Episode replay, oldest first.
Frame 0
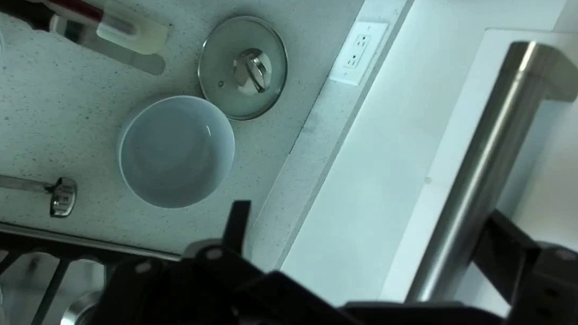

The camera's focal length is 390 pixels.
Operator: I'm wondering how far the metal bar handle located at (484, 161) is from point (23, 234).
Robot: 59.3 cm
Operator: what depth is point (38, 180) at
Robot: 53.7 cm
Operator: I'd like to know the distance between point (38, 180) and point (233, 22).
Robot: 37.1 cm
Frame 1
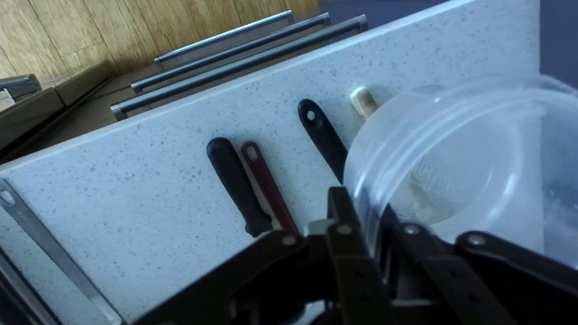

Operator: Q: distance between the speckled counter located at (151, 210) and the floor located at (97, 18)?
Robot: 96.4 cm
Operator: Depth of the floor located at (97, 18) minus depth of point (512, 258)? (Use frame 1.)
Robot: 105.8 cm
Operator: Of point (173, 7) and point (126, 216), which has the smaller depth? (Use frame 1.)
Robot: Point (126, 216)
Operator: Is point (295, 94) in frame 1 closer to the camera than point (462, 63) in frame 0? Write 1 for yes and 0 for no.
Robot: 1
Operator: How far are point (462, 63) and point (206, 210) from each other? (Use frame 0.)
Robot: 49.8 cm
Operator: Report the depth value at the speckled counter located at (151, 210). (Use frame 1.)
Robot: 44.5 cm
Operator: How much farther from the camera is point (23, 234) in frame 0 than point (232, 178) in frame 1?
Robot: 10.3 cm
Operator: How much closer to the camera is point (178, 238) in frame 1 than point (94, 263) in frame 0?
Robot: 15.2 cm
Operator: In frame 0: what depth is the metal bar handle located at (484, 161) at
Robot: 14.2 cm
